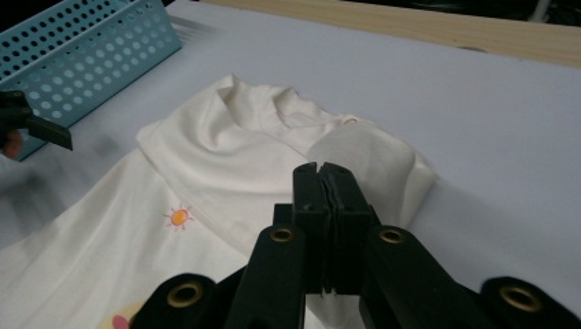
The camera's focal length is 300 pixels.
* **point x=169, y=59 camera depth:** 18 inches
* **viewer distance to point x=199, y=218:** 9 inches
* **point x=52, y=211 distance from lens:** 12 inches
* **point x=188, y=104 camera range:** 12 inches
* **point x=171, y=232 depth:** 9 inches
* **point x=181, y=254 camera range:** 9 inches
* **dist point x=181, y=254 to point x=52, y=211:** 7 inches
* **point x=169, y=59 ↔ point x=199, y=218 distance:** 12 inches
